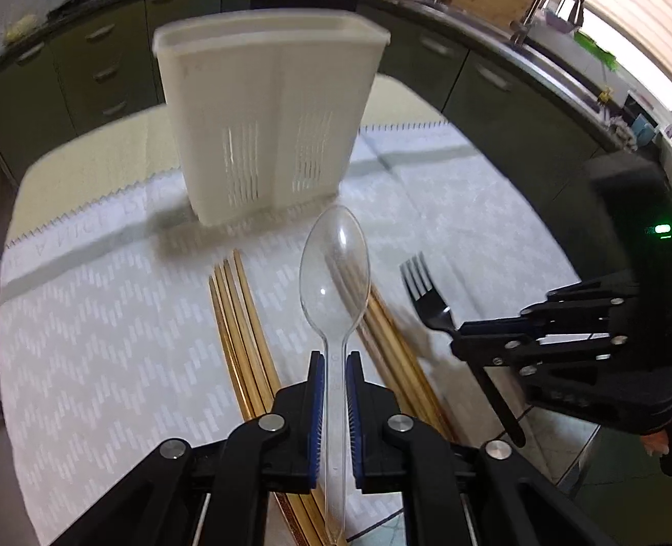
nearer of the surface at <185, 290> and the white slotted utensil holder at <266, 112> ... the white slotted utensil holder at <266, 112>
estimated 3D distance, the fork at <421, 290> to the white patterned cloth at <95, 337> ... 25cm
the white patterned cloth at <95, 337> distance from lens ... 18cm
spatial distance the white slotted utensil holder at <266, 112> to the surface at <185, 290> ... 14cm
